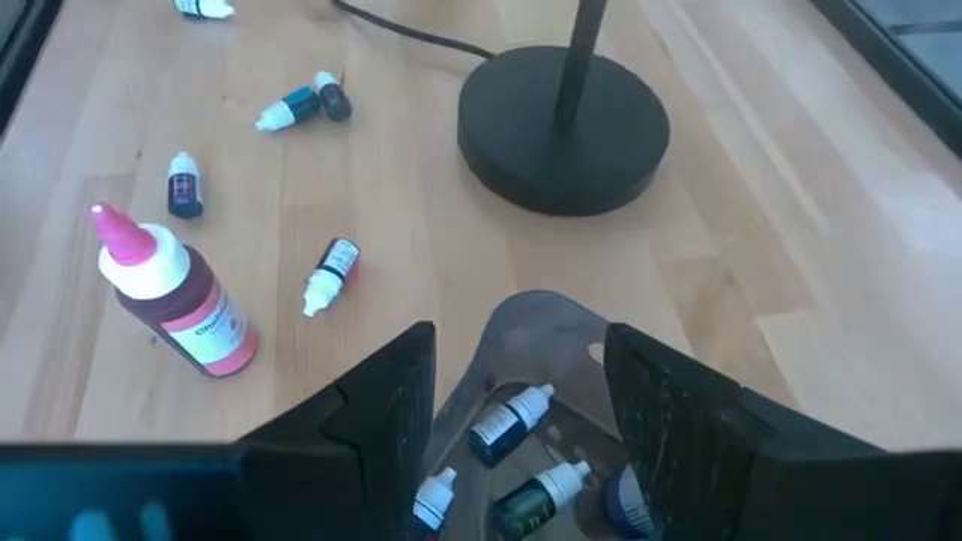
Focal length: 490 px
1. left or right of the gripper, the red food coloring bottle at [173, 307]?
Left
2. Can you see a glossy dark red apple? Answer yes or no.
No
